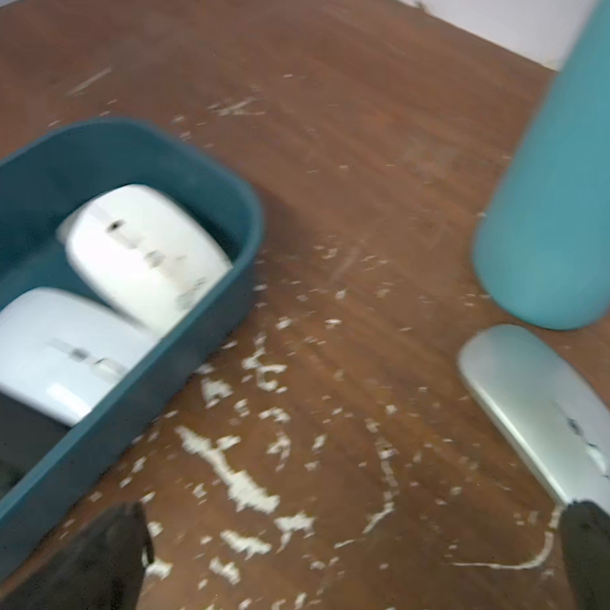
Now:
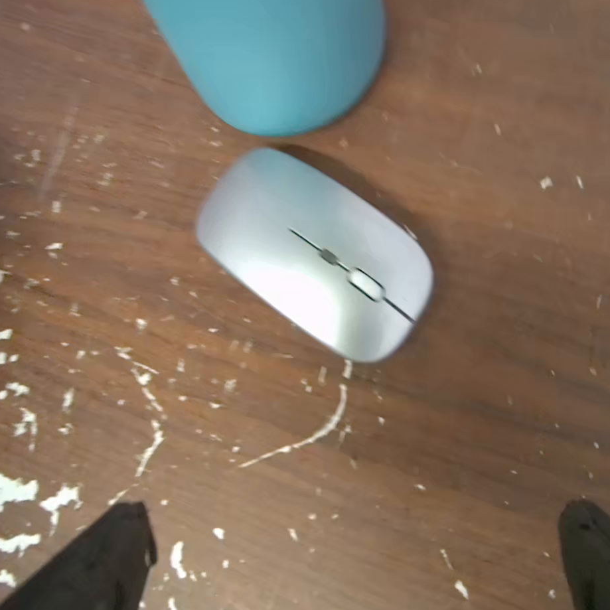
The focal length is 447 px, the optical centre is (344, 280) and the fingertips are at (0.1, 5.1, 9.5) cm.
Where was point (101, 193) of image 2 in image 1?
[377, 300]
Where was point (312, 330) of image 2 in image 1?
[549, 476]
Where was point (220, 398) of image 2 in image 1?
[446, 498]
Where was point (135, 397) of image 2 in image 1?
[375, 465]
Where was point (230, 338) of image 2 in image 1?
[461, 453]
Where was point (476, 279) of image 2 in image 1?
out of view
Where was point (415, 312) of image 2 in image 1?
out of view
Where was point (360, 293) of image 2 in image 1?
[592, 464]
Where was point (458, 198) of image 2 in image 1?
out of view
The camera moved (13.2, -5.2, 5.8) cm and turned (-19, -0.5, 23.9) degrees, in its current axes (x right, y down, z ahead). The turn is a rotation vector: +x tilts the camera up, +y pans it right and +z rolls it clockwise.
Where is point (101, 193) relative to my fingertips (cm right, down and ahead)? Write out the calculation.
Same point in image 1: (377, 300)
Lens distortion: small
With the camera's turn undone = (377, 300) rotated by (19, 0.5, -23.9) degrees = (356, 136)
Parallax in x = 356 - 101 = 255 px
Pixels from centre = 356 - 344 = 12 px
Depth = (focal length * move right - pixels from centre * move ahead) / parallax = (447 * 13.2 - 12 * 5.8) / 255 = (5900.4 - 69.6) / 255 = 5830.8 / 255 = 22.9 cm
Right of the camera ≈ -12.5 cm
Down from the camera ≈ -4.1 cm
From the fingertips = (right, down, depth) - fingertips = (-12.5, -4.1, 22.9) - (0.1, 5.1, 9.5) = (-12.6, -9.2, 13.4) cm
Would closing now pinch that exact spot? no
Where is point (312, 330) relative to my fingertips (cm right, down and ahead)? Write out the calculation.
Same point in image 1: (549, 476)
Lens distortion: small
With the camera's turn undone = (549, 476) rotated by (19, 0.5, -23.9) degrees = (572, 228)
Parallax in x = 572 - 312 = 260 px
Pixels from centre = 572 - 344 = 228 px
Depth = (focal length * move right - pixels from centre * move ahead) / parallax = (447 * 13.2 - 228 * 5.8) / 260 = (5900.4 - 1322.4) / 260 = 4578 / 260 = 17.6 cm
Right of the camera = (x - centre x) * depth / focal length = (312 - 344) * 17.6 / 447 = -1.3 cm
Down from the camera = (y - centre y) * depth / focal length = (330 - 280) * 17.6 / 447 = 2.0 cm
From the fingertips = (right, down, depth) - fingertips = (-1.3, 2.0, 17.6) - (0.1, 5.1, 9.5) = (-1.4, -3.1, 8.1) cm
Would closing now pinch that exact spot? no
